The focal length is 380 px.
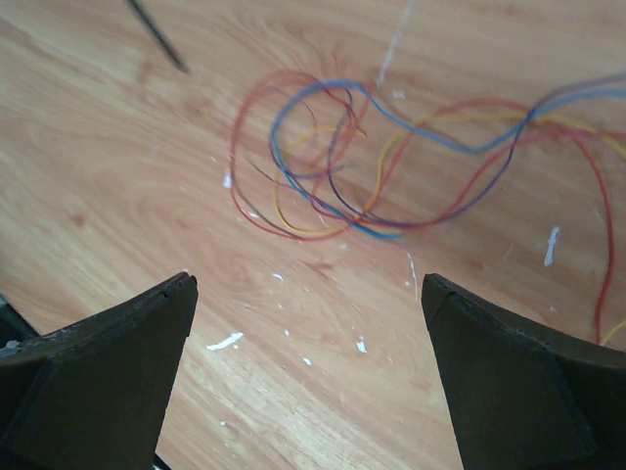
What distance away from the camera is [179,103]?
37.0cm

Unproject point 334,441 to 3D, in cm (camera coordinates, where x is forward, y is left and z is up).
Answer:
(26.9, -1.7, -14.8)

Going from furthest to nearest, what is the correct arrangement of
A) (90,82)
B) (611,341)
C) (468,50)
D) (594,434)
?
1. (90,82)
2. (468,50)
3. (611,341)
4. (594,434)

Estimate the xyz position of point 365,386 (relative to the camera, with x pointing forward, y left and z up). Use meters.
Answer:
(0.269, -0.039, -0.109)

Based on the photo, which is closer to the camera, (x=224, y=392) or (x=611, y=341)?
(x=611, y=341)

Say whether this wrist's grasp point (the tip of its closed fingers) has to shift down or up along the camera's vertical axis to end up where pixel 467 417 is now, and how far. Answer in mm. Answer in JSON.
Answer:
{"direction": "down", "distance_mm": 34}

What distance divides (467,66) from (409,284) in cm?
17.1

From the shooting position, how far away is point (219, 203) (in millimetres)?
335

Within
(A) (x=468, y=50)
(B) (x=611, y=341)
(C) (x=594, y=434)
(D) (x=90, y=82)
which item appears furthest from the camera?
(D) (x=90, y=82)

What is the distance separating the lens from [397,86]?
0.30 meters

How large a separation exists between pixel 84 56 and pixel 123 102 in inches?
3.71

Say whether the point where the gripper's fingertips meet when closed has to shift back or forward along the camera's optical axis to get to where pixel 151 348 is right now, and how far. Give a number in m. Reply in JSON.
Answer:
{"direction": "back", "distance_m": 0.040}

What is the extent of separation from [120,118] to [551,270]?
408 mm

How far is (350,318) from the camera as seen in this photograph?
0.28 metres

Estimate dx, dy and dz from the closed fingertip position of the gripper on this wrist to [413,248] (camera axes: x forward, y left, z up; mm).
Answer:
(126, -81, 8)

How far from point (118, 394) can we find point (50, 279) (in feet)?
1.20

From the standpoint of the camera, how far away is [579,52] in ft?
0.86

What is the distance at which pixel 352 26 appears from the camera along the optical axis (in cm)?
32.3

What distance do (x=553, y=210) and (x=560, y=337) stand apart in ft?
0.65

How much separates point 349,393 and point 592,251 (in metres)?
0.19

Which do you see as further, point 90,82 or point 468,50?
point 90,82

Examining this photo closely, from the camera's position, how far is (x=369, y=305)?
0.28 meters

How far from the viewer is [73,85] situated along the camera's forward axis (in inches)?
16.70

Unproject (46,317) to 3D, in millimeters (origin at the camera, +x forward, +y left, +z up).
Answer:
(377, 264, -85)

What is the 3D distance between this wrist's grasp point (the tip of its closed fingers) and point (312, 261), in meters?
0.15

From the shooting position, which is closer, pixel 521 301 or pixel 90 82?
pixel 521 301

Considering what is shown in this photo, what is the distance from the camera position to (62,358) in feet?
0.23
